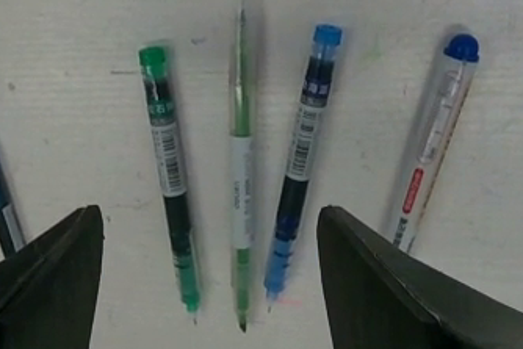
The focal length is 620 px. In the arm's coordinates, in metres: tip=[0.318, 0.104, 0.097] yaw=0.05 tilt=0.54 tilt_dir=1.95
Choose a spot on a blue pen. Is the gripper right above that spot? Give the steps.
Blue pen: pixel (315, 94)
Spot straight below the gripper: (255, 83)
Error right in the image: about 0.022 m
Error up in the image: about 0.000 m
Image right, in the arm's axes = (cos(yaw), sin(yaw)) = (cos(0.05), sin(0.05)) = (0.999, 0.050)
Image up, in the arm's axes = (-sin(yaw), cos(yaw)) = (-0.050, 0.999)
Move = error right * image right + error up * image up = 0.022 * (0.999, 0.050) + 0.000 * (-0.050, 0.999) = (0.022, 0.001) m
Target = tip + move = (0.318, 0.104) + (0.022, 0.001) = (0.340, 0.105) m
Length of the move = sqrt(0.022^2 + 0.001^2) = 0.022 m
Lined up (within 0.02 m)? 0.022 >= 0.02, so no
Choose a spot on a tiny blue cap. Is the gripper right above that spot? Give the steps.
Tiny blue cap: pixel (461, 47)
Spot straight below the gripper: (255, 83)
Error right in the image: about 0.069 m
Error up in the image: about 0.019 m
Image right, in the arm's axes = (cos(yaw), sin(yaw)) = (cos(0.05), sin(0.05)) = (0.999, 0.050)
Image up, in the arm's axes = (-sin(yaw), cos(yaw)) = (-0.050, 0.999)
Move = error right * image right + error up * image up = 0.069 * (0.999, 0.050) + 0.019 * (-0.050, 0.999) = (0.068, 0.022) m
Target = tip + move = (0.318, 0.104) + (0.068, 0.022) = (0.386, 0.126) m
Length of the move = sqrt(0.068^2 + 0.022^2) = 0.071 m
Lined up (within 0.02 m)? 0.071 >= 0.02, so no
